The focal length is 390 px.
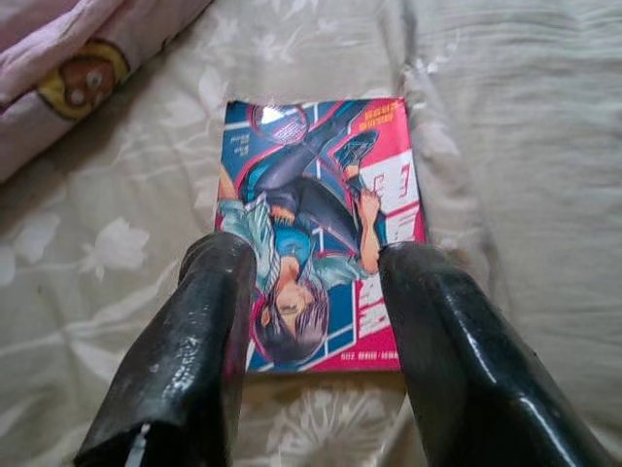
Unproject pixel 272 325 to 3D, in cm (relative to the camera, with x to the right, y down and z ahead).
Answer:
(-2.1, 5.4, 21.8)

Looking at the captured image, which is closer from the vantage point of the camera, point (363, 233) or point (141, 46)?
point (363, 233)

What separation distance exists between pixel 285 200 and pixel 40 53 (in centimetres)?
18.1

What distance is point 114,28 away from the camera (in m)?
0.272

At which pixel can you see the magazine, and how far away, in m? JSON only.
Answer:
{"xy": [317, 229], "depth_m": 0.239}

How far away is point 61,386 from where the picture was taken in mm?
220

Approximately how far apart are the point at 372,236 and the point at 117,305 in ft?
0.520

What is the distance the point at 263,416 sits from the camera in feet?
0.687

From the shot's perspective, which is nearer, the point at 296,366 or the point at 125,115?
the point at 296,366

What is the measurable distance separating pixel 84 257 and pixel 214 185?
0.093 m

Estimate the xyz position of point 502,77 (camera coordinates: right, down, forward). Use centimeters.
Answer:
(14.6, -11.5, 29.4)

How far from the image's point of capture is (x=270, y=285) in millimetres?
227

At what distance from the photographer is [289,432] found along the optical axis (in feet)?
0.680

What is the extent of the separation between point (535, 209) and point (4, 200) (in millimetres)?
349

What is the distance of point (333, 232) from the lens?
0.238m

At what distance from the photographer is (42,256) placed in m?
0.247

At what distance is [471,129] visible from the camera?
0.274 m
